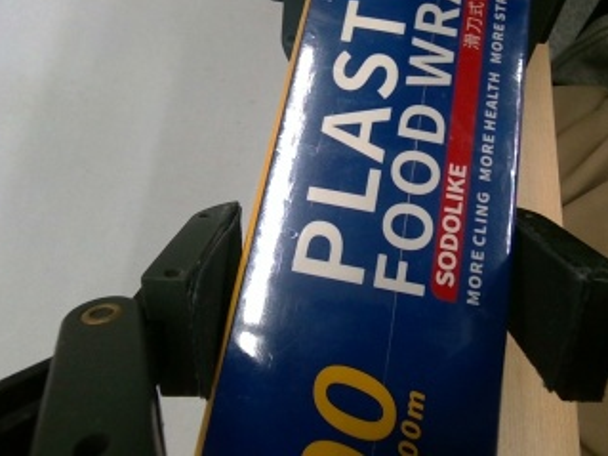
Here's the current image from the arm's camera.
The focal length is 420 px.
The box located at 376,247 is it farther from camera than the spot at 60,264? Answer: No.
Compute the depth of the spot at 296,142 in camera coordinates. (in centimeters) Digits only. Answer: 8.6
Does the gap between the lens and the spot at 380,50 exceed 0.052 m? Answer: Yes.
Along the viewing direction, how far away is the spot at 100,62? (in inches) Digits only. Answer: 8.3
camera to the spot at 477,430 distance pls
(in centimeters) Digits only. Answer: 7.0
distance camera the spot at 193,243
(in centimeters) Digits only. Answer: 8.2
